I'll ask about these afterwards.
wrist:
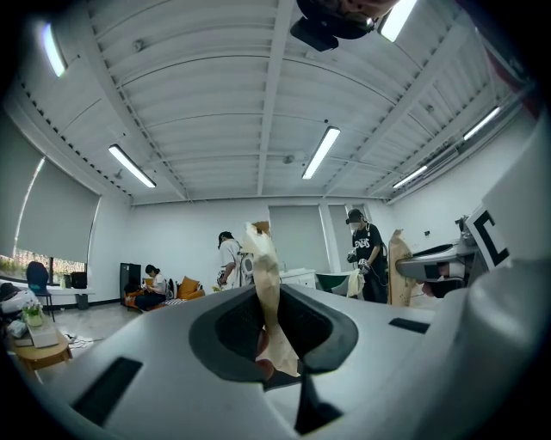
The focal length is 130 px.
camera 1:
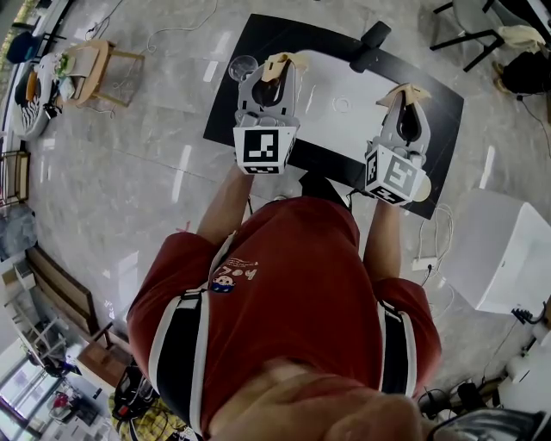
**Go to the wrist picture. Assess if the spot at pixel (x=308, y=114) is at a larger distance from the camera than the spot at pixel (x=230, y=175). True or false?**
false

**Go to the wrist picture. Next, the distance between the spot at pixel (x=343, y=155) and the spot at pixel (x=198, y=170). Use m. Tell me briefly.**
Somewhere around 2.82 meters.

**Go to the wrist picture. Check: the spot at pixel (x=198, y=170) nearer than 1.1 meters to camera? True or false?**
false

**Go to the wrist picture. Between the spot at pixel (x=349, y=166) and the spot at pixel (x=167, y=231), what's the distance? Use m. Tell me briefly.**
Straight line: 4.39 meters.

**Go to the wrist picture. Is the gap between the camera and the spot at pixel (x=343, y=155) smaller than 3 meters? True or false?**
true

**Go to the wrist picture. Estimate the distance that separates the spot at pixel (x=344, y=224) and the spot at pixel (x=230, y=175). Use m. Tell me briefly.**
That's roughly 3.38 meters.

